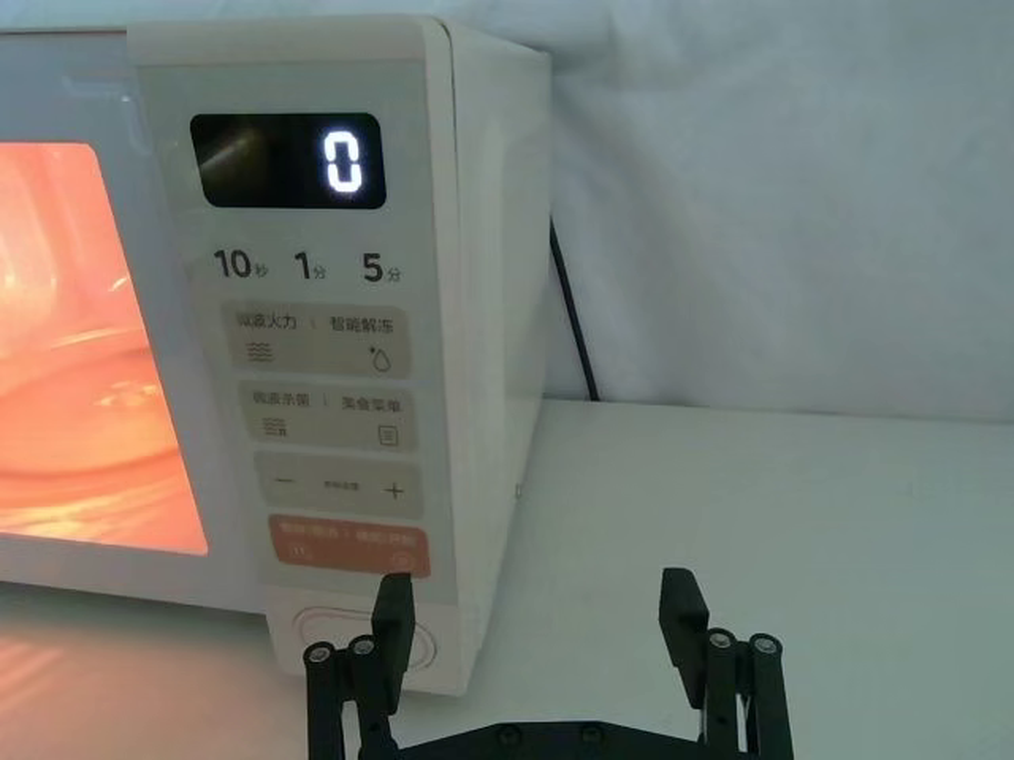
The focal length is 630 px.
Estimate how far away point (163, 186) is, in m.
0.168
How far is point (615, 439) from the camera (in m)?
0.441
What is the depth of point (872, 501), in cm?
37.5
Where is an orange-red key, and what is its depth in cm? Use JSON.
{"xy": [346, 548], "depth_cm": 21.7}
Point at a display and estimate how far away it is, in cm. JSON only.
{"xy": [341, 163], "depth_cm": 15.9}
